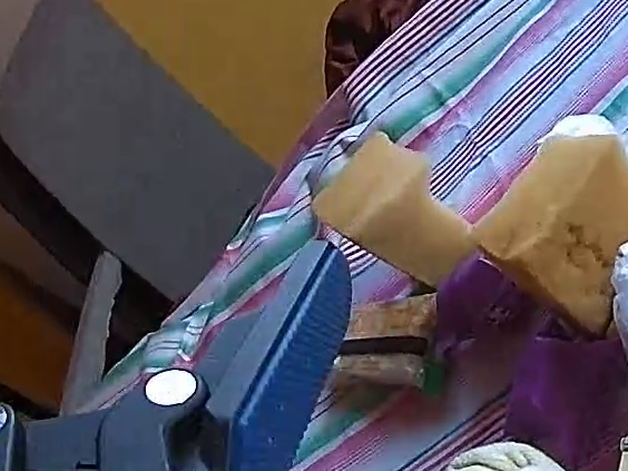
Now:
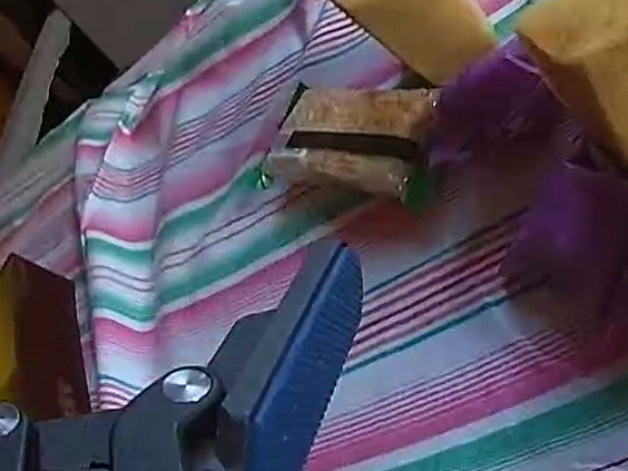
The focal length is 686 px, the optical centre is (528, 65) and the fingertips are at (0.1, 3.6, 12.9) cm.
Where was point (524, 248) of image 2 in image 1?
[513, 414]
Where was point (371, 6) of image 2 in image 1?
[370, 233]
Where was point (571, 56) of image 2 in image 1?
[511, 254]
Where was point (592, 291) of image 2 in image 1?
[566, 439]
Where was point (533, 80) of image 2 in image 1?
[500, 275]
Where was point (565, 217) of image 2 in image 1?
[537, 383]
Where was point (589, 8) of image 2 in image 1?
[524, 211]
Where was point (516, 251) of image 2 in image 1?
[510, 416]
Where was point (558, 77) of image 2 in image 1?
[511, 271]
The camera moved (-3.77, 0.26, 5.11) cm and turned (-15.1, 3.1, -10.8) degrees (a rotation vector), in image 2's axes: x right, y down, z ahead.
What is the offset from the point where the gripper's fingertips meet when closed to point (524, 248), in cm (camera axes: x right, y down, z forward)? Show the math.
In image 1: (513, 414)
Lens distortion: too large to triangulate
Depth ≈ 21.9 cm
Right of the camera ≈ -0.1 cm
Down from the camera ≈ 6.0 cm
Offset = (right, down, depth) − fingertips = (-0.1, 6.0, 21.9) − (0.1, 3.6, 12.9) = (-0.2, 2.4, 9.0) cm
Would closing now pinch that exact spot? no
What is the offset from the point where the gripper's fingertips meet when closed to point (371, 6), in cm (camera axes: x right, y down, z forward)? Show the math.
In image 1: (370, 233)
Lens distortion: too large to triangulate
Depth ≈ 27.0 cm
Right of the camera = (x − centre x) × depth ÷ focal length = (371 − 528) × 27.0 ÷ 686 = -6.2 cm
Down from the camera = (y − centre y) × depth ÷ focal length = (6 − 65) × 27.0 ÷ 686 = -2.3 cm
Offset = (right, down, depth) − fingertips = (-6.2, -2.3, 27.0) − (0.1, 3.6, 12.9) = (-6.3, -5.9, 14.1) cm
Would closing now pinch that exact spot? no
